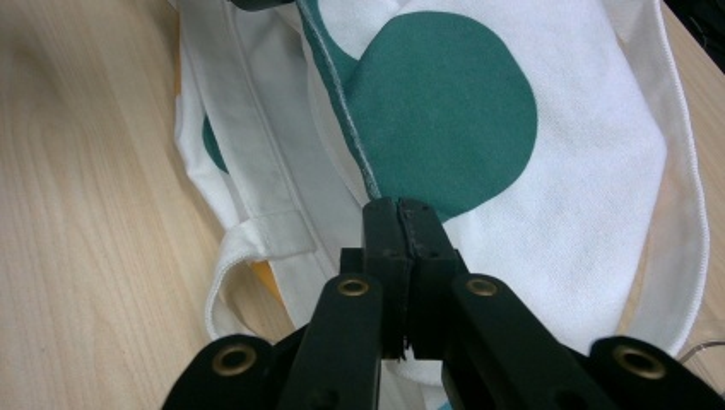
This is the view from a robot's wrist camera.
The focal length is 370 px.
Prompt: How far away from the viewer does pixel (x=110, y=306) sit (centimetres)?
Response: 17.6

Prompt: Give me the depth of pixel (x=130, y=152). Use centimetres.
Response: 20.3

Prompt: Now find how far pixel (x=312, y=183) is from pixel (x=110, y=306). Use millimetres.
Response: 113

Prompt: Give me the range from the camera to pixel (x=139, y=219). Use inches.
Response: 7.6

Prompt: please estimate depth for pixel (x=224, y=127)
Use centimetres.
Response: 19.5

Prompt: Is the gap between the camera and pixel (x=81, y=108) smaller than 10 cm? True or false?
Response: false

